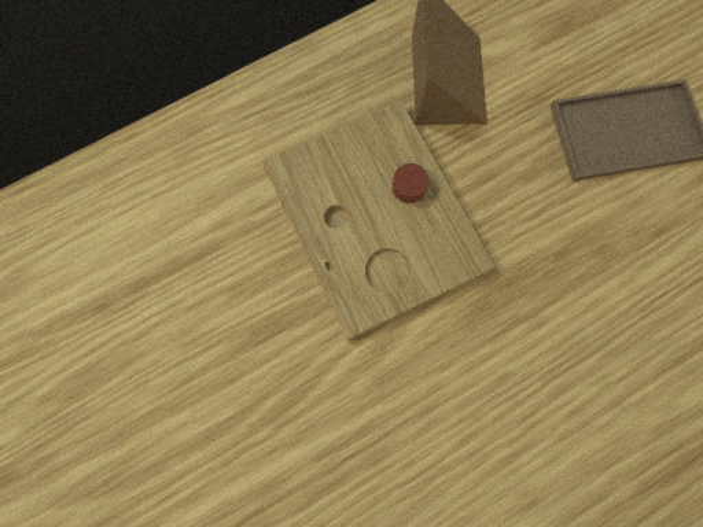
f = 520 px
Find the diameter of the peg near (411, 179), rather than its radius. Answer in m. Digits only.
0.034
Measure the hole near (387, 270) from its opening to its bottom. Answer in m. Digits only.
0.007
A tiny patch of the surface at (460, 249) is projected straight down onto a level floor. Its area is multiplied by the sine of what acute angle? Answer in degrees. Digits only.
90
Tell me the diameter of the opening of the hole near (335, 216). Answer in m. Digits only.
0.024
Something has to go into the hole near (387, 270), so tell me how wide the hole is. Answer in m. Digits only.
0.044
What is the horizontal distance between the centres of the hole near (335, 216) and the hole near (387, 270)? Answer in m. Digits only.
0.074
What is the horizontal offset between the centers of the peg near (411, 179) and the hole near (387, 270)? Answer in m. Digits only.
0.088
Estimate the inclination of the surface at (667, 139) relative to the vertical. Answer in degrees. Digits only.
90
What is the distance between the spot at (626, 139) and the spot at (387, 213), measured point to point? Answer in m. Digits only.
0.269
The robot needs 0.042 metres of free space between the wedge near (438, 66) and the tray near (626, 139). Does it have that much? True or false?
true
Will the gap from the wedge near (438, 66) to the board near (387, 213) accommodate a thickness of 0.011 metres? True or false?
false
